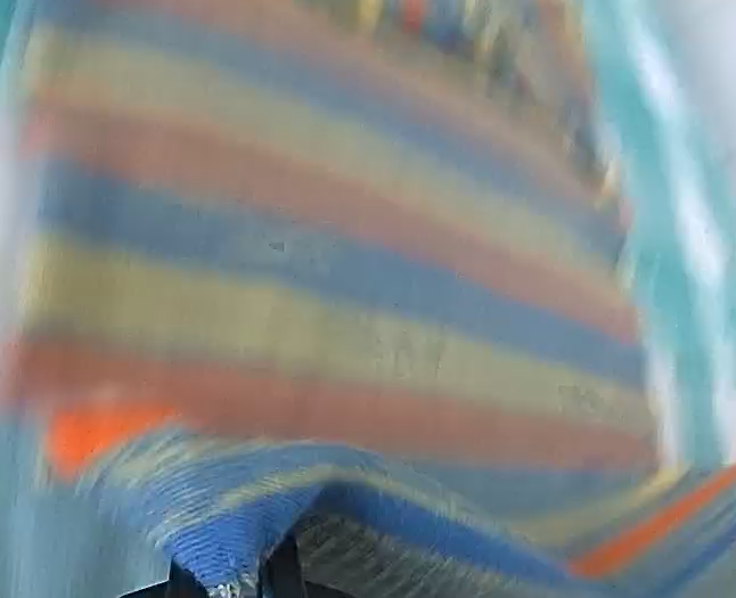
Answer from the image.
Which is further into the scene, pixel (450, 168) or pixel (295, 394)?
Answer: The farther one is pixel (450, 168).
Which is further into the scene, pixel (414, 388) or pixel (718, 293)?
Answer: The farther one is pixel (718, 293).
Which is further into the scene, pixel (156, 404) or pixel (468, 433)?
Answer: The farther one is pixel (468, 433).
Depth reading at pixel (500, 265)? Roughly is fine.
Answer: Roughly 0.33 m from the viewpoint.
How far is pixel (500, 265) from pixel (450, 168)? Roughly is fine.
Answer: roughly 0.05 m
